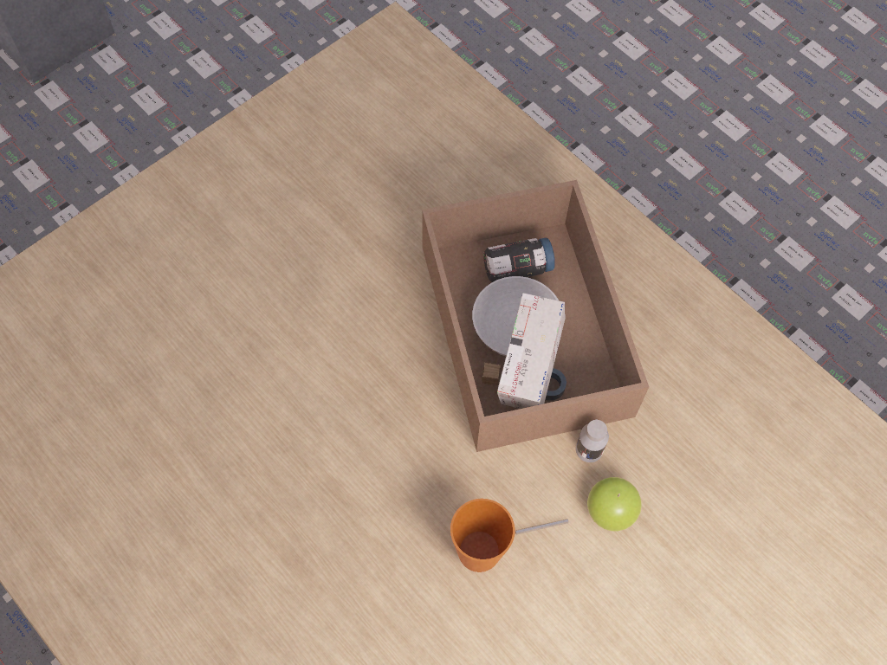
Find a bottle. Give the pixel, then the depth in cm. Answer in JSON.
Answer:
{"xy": [592, 441], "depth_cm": 162.3}

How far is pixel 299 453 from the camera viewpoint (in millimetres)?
1686

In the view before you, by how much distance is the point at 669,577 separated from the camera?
5.274ft

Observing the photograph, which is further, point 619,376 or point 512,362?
point 619,376

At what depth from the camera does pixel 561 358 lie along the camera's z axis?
1.76 meters

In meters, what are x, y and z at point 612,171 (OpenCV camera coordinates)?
(0.440, -0.418, 2.819)

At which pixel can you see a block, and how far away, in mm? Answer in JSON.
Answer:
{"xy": [490, 373], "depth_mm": 1721}

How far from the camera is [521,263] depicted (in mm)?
1779

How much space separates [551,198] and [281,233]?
466mm

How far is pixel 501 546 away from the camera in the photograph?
1.59m

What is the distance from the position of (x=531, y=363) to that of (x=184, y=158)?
0.76 metres

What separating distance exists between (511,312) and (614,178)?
112.8cm

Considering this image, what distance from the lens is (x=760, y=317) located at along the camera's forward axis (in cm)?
180.4

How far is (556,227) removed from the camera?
1.87 m

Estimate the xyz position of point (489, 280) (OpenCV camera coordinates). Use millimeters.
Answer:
(78, -87, 1825)

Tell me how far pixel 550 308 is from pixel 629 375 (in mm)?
170

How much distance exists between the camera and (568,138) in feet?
9.40

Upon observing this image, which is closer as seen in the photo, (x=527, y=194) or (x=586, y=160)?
(x=527, y=194)

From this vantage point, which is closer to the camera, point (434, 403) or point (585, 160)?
point (434, 403)
